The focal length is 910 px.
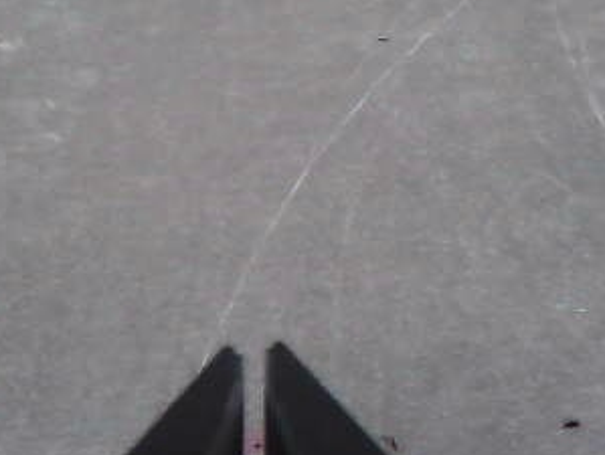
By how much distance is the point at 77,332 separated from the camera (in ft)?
0.946

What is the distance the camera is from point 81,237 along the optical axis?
325 millimetres

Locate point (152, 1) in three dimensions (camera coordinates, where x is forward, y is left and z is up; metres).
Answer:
(0.489, 0.082, 0.125)

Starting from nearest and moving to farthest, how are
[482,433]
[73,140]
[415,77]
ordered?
[482,433], [73,140], [415,77]

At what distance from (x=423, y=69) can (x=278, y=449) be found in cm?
35.8

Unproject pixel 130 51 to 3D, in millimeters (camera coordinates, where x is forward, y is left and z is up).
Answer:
(440, 85, 87)

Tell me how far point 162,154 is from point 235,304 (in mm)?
93

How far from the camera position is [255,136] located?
1.262ft

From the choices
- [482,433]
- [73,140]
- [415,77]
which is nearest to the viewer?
[482,433]

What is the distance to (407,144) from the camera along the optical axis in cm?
38.6

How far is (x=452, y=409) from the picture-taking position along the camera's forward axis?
0.273 metres

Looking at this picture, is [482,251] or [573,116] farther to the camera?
[573,116]

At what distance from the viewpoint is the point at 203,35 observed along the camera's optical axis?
0.458m

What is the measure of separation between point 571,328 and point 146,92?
0.212 m

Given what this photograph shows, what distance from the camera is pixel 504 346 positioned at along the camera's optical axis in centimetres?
29.5

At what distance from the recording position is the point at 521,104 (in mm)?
418

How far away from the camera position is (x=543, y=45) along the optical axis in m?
0.467

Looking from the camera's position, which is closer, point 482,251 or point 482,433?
point 482,433

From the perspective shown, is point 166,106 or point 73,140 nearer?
point 73,140

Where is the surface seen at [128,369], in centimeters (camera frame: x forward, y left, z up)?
(27.7, 5.3, -4.3)

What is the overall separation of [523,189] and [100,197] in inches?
6.50

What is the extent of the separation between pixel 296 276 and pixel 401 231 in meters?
0.047

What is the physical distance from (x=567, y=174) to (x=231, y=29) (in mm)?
189
